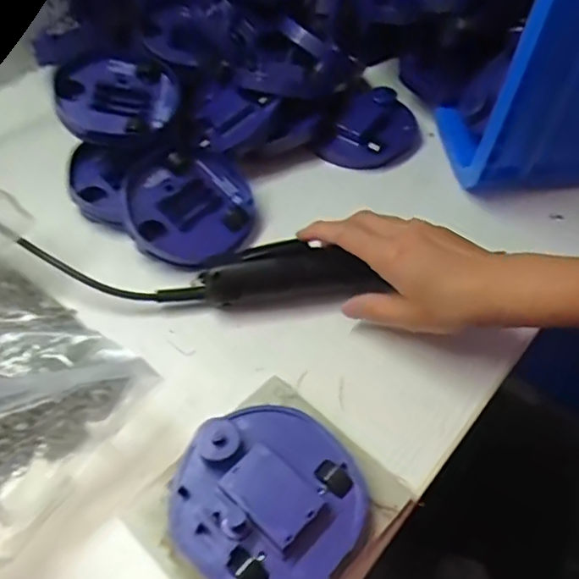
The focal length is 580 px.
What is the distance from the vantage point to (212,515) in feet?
1.071

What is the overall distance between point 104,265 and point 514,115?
341 millimetres

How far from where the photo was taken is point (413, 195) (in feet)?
1.797

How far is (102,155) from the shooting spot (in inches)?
19.72

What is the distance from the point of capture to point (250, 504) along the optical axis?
1.068ft

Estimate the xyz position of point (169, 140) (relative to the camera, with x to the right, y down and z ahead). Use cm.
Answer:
(-10.7, -13.3, 51.8)

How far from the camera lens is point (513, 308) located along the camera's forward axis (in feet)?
1.164

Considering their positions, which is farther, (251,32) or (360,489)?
(251,32)

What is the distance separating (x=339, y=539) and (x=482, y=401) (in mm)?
156

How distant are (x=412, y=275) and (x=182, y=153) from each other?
9.48 inches

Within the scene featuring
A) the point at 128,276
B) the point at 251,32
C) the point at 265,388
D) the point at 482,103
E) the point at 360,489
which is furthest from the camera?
the point at 251,32

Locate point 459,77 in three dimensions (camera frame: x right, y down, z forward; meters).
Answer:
(0.167, -0.208, 0.567)

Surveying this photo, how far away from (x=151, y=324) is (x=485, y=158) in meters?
0.310

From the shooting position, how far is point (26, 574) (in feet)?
1.097

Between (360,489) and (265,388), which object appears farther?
(265,388)

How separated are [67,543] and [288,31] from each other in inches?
18.90

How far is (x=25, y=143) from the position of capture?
49.3 cm

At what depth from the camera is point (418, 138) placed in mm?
571

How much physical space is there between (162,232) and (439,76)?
0.315m

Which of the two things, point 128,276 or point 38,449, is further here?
point 128,276

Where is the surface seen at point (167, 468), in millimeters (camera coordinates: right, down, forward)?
(-77, 113, 364)

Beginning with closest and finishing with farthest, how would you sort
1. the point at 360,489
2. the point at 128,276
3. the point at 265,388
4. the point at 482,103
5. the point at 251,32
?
the point at 360,489
the point at 265,388
the point at 128,276
the point at 482,103
the point at 251,32

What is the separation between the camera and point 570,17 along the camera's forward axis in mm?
436
